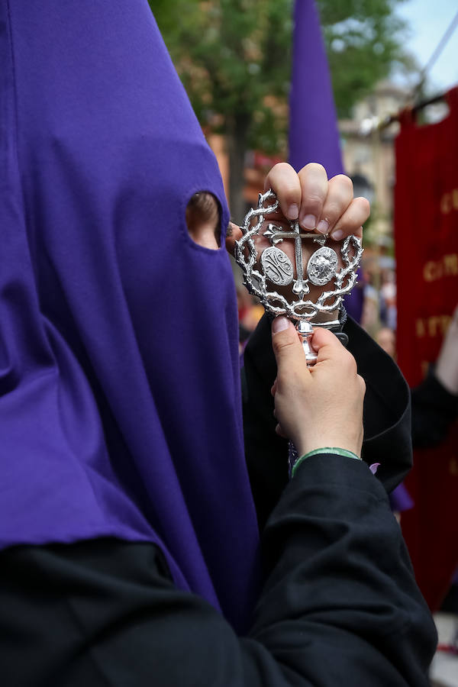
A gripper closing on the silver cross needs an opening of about 0.045 meters.
